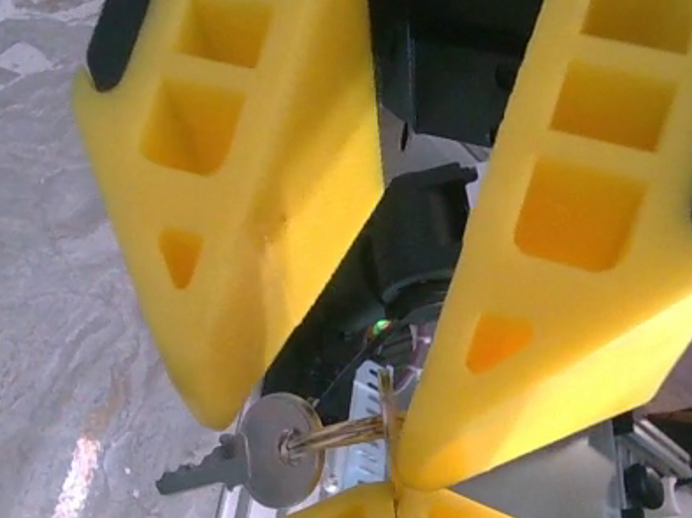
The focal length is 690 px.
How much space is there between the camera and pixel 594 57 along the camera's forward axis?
72 millimetres

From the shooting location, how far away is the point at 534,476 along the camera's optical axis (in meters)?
0.66

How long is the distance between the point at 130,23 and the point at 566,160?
0.05 metres

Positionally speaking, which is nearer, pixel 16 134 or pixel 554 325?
pixel 554 325

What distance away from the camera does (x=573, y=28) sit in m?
0.07

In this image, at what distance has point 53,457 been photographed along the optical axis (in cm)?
34.0

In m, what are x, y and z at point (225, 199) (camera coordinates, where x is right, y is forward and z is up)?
(-0.013, 0.077, 0.007)

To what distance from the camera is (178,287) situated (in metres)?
0.08

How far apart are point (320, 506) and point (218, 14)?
0.197 feet

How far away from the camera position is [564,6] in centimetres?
7.4

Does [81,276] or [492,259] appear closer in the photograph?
[492,259]

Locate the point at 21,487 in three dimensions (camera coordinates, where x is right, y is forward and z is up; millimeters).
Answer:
(-151, 325, -107)

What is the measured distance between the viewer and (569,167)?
2.74 inches

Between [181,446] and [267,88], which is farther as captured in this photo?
[181,446]

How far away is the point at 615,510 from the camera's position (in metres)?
0.77

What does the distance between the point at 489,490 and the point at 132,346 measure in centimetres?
35.5
